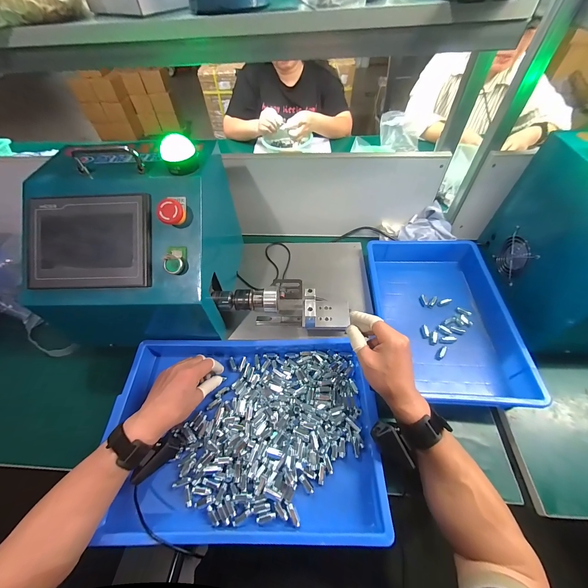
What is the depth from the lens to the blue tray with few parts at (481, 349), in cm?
54.1
